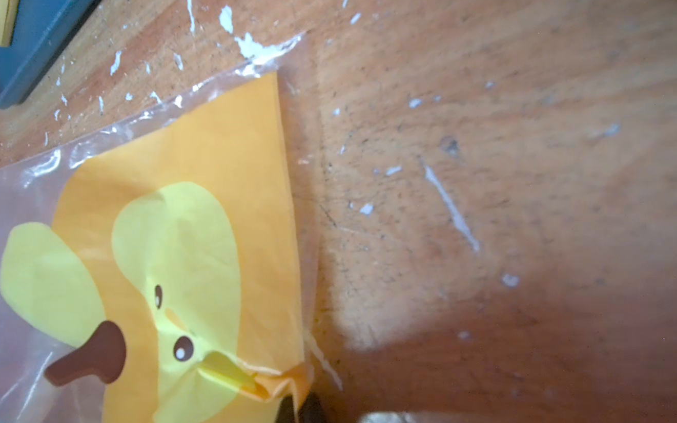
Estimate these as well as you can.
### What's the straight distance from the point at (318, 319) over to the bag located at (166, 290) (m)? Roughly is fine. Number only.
0.06

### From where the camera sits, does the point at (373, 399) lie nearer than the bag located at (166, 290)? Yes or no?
yes

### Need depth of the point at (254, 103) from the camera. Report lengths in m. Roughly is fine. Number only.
0.11

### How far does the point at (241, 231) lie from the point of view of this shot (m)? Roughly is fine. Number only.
0.11

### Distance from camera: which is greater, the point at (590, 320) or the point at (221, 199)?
point at (221, 199)

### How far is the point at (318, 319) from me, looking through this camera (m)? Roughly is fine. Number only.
0.10

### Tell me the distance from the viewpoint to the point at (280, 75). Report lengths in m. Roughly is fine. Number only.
0.11

